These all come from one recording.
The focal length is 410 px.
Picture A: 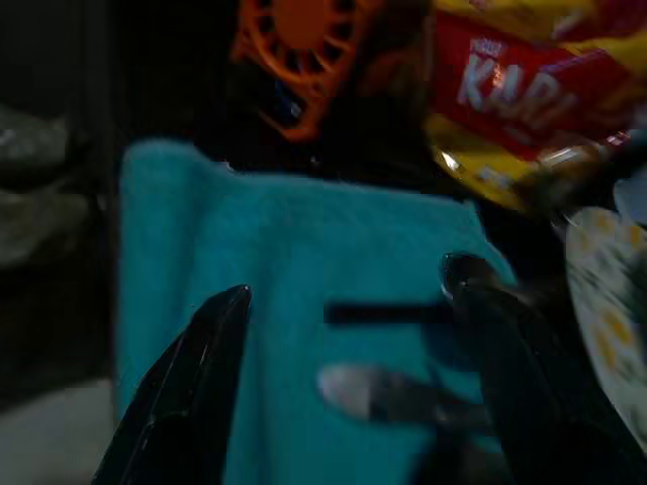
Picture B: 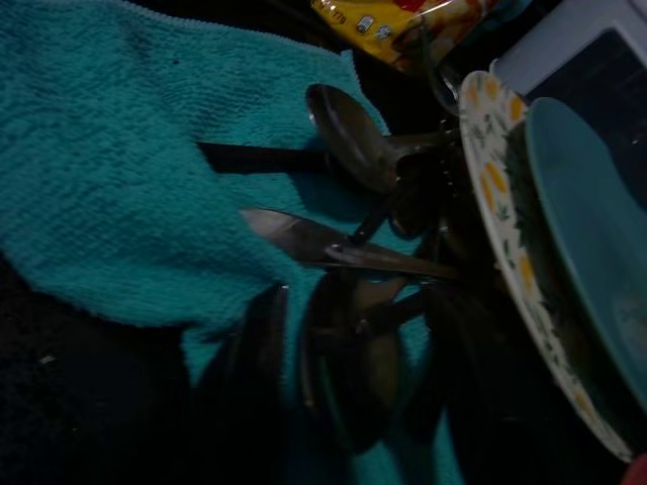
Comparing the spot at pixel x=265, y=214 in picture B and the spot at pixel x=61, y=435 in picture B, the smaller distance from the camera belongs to the spot at pixel x=61, y=435 in picture B.
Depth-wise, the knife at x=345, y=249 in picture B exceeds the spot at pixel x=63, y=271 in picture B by 1.4 inches.
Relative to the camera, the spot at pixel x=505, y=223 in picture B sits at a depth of 6.0 inches.
